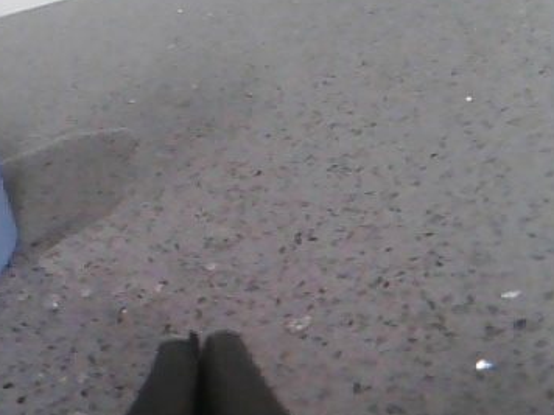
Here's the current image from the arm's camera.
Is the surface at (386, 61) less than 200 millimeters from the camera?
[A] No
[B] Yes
A
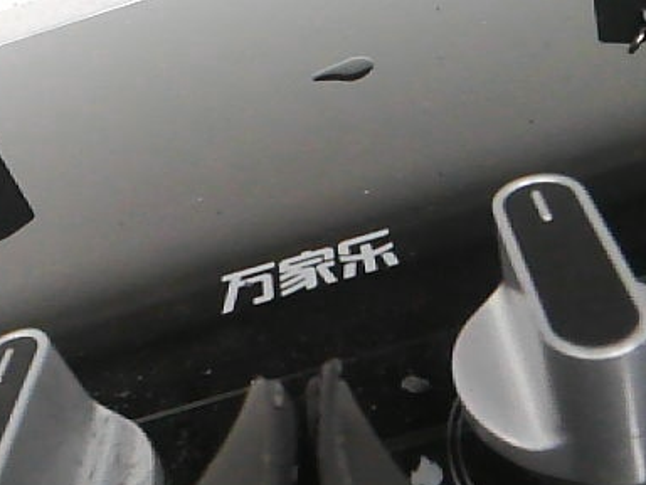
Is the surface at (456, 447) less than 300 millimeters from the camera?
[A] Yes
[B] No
A
